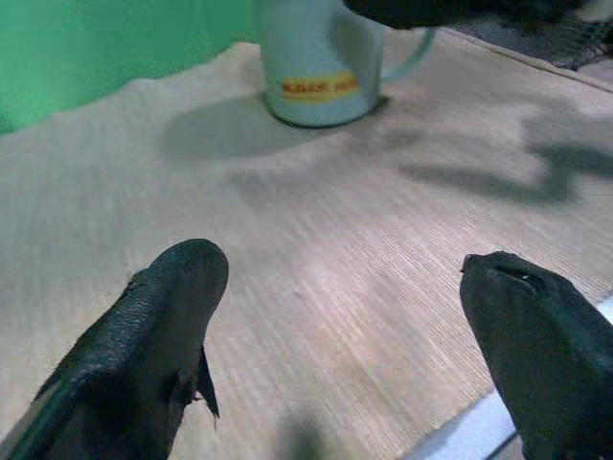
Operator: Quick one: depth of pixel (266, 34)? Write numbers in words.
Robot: twenty-two centimetres
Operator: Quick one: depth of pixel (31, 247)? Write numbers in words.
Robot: twenty-one centimetres
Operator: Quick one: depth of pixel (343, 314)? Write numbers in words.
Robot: seventeen centimetres
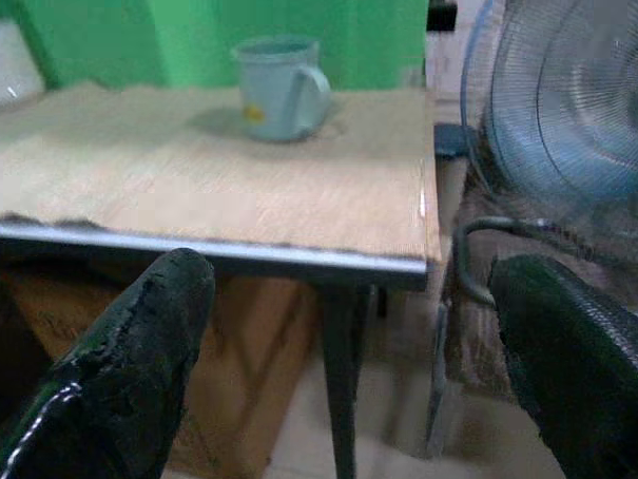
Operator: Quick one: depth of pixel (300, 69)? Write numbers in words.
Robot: thirty-seven centimetres
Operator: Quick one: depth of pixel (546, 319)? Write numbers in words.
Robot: eight centimetres
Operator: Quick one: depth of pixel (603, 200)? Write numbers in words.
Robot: fifty-seven centimetres
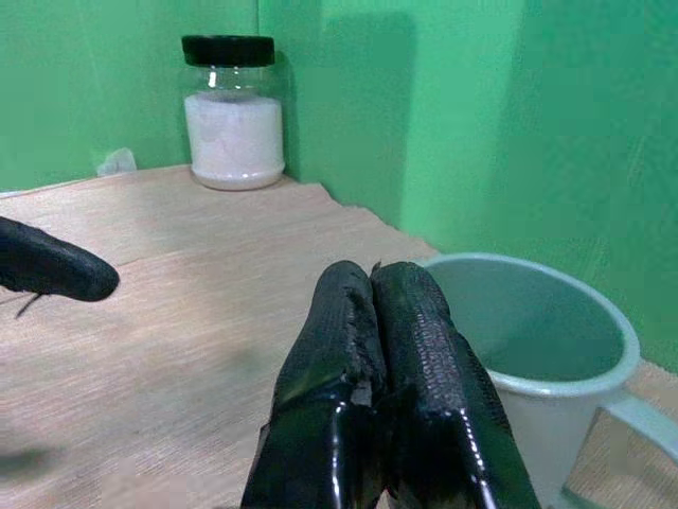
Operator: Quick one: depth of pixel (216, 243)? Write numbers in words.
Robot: thirty-seven centimetres
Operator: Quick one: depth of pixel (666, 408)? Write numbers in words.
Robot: twenty-one centimetres
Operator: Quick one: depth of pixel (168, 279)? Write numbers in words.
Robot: thirty-two centimetres
